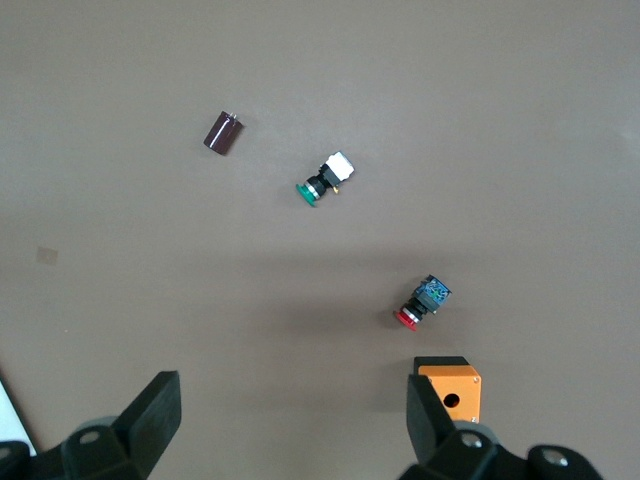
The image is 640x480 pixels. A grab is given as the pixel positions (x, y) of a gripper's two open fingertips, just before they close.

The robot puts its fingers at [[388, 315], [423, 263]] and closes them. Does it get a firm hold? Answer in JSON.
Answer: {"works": false, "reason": "slips"}

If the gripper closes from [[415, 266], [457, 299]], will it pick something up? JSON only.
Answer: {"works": true}

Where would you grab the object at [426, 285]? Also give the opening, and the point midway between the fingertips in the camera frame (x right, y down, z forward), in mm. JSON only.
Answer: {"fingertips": [[390, 296], [447, 310]], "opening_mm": 85, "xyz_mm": [139, 89, 558]}

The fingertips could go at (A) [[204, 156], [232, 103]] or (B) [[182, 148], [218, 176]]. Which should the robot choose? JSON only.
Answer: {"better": "A", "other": "misses"}

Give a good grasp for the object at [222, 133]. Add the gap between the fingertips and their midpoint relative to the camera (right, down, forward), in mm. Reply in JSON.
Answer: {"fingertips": [[208, 123], [240, 144]], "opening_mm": 51, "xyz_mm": [-134, -147, 531]}

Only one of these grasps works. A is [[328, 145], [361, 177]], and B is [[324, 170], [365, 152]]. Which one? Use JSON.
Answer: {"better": "A", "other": "finger_hits_object"}

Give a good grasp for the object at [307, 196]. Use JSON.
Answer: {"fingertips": [[313, 164], [339, 197]]}

